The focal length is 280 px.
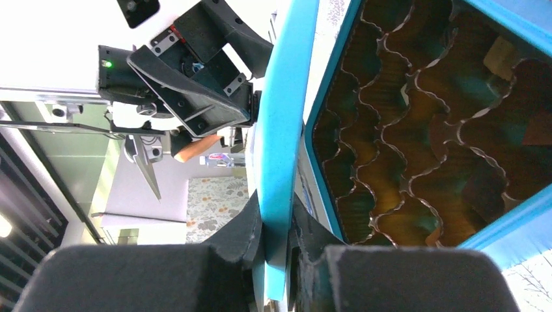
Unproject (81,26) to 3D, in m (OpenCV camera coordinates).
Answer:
(-0.470, -0.317, 0.662)

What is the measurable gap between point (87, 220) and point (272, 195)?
465.9cm

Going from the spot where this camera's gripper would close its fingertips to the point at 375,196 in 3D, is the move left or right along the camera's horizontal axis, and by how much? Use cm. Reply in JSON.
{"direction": "right", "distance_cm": 7.3}

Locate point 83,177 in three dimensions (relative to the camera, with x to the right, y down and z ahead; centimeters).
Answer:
(-232.1, 21.3, 331.8)

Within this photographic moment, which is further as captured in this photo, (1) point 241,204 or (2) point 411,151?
(1) point 241,204

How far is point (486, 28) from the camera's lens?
0.137 metres

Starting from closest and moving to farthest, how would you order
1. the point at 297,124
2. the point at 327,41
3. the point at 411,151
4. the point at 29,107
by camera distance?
the point at 297,124, the point at 411,151, the point at 327,41, the point at 29,107

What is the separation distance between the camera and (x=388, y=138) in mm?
189

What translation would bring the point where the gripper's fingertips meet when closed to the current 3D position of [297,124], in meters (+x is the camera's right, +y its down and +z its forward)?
(0.006, -0.028, -0.071)

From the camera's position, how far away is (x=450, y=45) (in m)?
0.149

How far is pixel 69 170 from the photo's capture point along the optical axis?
321.2 centimetres

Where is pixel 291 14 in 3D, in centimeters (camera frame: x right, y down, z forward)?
(0.4, -4.5, 8.7)

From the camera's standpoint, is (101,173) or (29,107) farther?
(101,173)

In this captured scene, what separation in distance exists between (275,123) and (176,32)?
26.1cm

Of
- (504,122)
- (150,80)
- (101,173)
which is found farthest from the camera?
(101,173)

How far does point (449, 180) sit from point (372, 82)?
0.295ft

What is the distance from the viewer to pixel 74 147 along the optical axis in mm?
2998

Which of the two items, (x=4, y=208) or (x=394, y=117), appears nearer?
(x=394, y=117)

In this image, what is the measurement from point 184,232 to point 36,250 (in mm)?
2329

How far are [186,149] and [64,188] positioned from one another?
2808 mm

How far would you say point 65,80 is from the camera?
2.558ft

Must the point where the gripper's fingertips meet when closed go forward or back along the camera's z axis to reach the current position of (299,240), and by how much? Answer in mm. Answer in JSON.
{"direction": "back", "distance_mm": 69}

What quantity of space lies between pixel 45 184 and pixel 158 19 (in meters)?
3.876

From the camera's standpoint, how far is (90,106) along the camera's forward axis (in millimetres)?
845

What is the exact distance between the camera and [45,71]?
751 mm

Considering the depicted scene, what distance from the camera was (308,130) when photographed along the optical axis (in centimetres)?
30.2

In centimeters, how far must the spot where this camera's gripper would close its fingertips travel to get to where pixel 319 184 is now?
12.7
